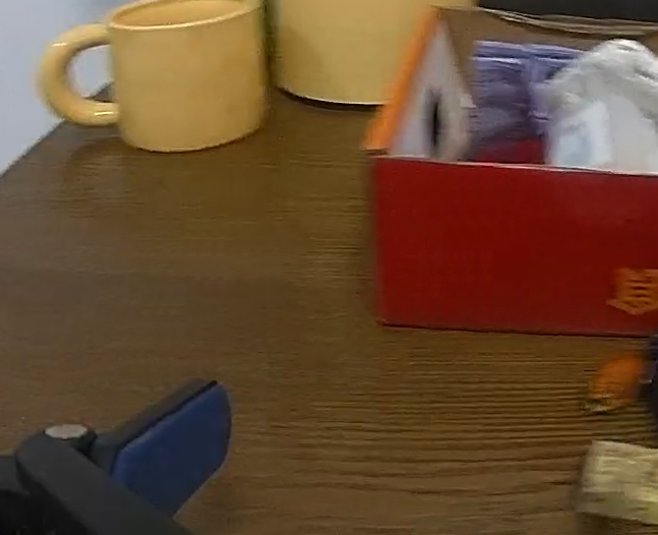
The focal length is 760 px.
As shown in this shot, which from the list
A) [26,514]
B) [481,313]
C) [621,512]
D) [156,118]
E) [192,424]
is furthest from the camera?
[156,118]

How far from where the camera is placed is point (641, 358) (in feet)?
0.794

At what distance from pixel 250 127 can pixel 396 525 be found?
29.9cm

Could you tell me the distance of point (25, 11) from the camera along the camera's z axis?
2.514 ft

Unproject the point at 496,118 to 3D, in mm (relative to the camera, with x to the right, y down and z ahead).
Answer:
(74, -67, 329)

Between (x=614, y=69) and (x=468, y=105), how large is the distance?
171mm

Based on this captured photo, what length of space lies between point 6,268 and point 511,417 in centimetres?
23.7

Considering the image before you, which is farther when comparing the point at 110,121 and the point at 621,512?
the point at 110,121

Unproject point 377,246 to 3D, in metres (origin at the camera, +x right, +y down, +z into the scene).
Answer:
(0.017, -0.007, 0.266)

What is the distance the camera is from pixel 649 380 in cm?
23.6

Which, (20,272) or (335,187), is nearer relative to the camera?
(20,272)

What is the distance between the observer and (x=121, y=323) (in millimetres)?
297

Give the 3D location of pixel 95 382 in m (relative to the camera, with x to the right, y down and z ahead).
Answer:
(-0.086, 0.042, 0.266)

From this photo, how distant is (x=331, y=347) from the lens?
27.7cm

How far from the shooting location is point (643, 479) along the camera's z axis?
0.637 ft

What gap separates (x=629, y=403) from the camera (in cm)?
23.6

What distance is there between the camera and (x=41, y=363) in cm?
27.6

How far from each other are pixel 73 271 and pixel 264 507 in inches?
6.48

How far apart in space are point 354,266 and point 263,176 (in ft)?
0.339

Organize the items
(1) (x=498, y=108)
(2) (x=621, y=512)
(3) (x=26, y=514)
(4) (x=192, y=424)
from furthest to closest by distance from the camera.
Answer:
(1) (x=498, y=108) > (2) (x=621, y=512) > (4) (x=192, y=424) > (3) (x=26, y=514)

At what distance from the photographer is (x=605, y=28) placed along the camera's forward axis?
40.9cm

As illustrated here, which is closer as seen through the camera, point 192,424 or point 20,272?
point 192,424

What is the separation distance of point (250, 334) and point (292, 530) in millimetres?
96
